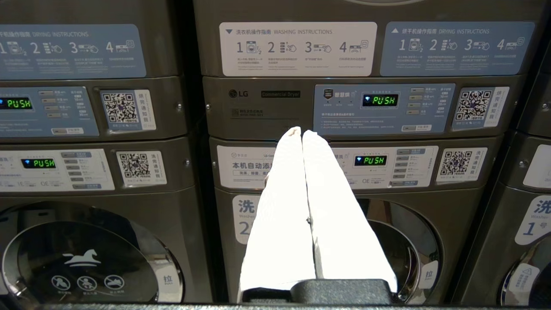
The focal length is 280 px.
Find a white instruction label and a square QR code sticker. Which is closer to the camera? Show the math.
White instruction label: pixel (286, 48), depth ≈ 52.0 cm
Square QR code sticker: pixel (140, 164), depth ≈ 63.1 cm
Comparison: 52.0 < 63.1
Closer: white instruction label
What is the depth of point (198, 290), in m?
0.834
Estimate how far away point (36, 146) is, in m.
0.598
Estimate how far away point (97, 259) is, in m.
0.767
